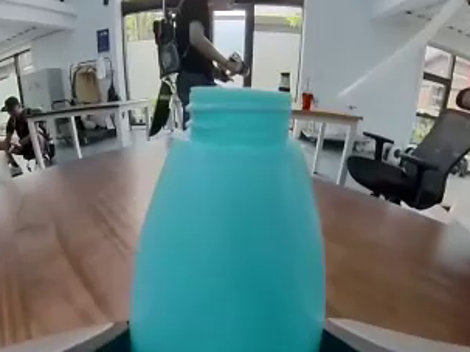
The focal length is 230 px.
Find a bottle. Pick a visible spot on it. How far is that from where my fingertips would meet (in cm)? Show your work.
Where the fingertips would meet: pixel (242, 316), depth ≈ 11.0 cm
Bottle: pixel (228, 304), depth ≈ 5.7 cm
Ahead = object depth - fingertip depth = 5.7 - 11.0 = -5.3 cm
Right of the fingertips ≈ -0.7 cm
Down from the fingertips ≈ -2.9 cm
Distance = √(ahead² + right² + down²) = √((-5.3)² + (-0.7)² + (-2.9)²) = 6.1 cm
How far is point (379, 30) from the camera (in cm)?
293.9
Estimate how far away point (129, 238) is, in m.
0.234
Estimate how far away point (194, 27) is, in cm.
110.4
